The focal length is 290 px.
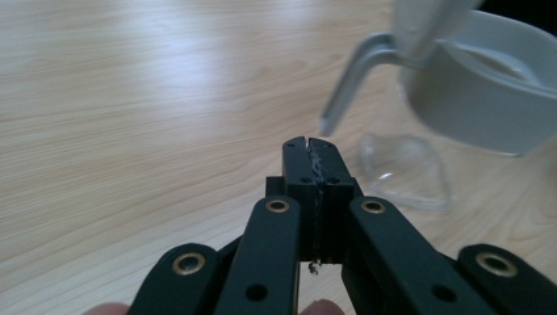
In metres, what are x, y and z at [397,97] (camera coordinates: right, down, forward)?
(0.116, -0.059, 0.278)

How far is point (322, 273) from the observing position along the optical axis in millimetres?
156

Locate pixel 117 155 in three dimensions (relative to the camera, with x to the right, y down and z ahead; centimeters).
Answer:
(-10.3, -0.1, 18.1)

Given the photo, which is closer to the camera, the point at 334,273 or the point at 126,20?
the point at 334,273

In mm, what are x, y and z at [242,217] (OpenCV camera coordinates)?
(-22, 35, 170)

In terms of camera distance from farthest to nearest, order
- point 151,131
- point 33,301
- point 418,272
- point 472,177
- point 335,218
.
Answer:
1. point 472,177
2. point 151,131
3. point 33,301
4. point 335,218
5. point 418,272

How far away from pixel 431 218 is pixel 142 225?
0.601 ft

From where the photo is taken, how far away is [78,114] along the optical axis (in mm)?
195

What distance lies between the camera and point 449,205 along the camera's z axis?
0.204 meters

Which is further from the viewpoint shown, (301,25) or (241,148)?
(301,25)

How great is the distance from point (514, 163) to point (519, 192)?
0.111 ft

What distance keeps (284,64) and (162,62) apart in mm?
111

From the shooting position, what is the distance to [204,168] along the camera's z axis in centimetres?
18.7

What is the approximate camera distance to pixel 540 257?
0.624ft

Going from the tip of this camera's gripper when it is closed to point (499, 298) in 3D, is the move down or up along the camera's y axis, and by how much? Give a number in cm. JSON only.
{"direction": "down", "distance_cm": 1.7}

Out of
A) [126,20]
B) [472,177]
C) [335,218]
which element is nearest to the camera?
[335,218]

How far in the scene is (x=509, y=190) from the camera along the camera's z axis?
0.225 m

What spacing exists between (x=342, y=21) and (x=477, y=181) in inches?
9.80

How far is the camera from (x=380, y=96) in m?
0.273

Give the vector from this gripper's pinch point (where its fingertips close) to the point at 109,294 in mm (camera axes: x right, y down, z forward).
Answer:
(-89, 57, 20)

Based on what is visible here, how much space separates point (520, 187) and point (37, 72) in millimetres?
389

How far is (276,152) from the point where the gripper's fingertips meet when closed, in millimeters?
94

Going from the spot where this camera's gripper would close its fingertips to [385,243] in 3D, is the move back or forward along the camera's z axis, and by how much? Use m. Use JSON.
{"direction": "back", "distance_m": 0.053}

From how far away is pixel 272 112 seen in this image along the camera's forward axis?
0.232 m

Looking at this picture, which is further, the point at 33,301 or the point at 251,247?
the point at 33,301

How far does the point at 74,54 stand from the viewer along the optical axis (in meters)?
0.233

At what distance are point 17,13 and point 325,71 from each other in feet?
0.926
